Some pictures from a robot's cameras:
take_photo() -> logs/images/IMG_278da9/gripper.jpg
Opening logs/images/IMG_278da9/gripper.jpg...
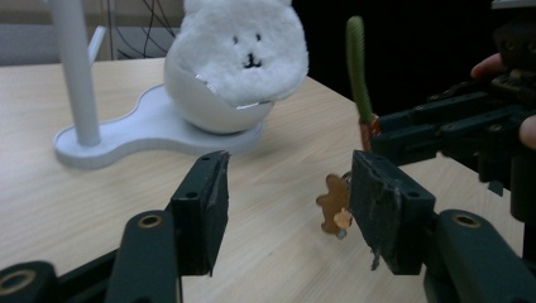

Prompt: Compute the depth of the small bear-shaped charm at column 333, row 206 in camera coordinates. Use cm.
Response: I'd say 23.6 centimeters.

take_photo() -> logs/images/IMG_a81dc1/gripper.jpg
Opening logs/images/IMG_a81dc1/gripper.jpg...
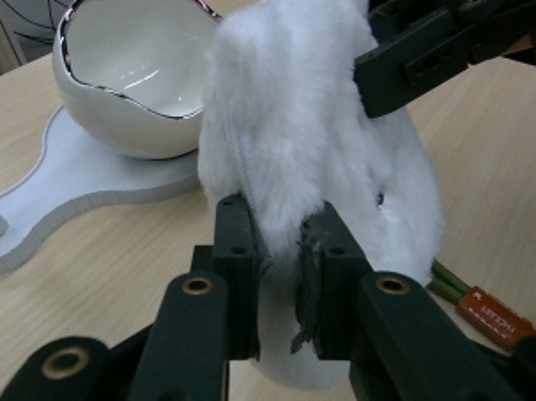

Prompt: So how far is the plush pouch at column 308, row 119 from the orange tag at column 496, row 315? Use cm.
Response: About 19.1 centimeters, straight-line.

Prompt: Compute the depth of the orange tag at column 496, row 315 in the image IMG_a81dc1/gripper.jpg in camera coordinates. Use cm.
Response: 22.4 centimeters from the camera.

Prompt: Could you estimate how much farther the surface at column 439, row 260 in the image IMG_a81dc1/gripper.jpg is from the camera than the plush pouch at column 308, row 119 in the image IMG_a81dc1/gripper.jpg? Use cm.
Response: By about 16.1 centimeters.

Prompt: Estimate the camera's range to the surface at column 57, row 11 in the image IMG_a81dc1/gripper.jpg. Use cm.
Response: It's 181.1 centimeters away.

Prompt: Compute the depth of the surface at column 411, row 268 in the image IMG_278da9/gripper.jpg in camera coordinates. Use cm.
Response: I'd estimate 7.4 centimeters.

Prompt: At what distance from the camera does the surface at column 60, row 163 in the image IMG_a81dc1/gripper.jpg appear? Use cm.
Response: About 28.4 centimeters from the camera.

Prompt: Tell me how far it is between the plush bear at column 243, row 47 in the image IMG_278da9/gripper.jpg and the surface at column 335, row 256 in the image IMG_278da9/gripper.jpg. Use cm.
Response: It comes to 23.2 centimeters.

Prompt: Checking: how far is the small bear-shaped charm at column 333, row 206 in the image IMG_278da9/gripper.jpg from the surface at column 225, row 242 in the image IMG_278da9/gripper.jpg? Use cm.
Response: It comes to 9.8 centimeters.

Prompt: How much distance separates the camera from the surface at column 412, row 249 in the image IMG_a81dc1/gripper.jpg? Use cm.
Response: Estimated at 13.3 centimeters.

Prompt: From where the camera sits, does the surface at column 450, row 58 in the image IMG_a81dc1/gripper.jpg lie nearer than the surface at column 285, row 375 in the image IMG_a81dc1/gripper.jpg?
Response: no

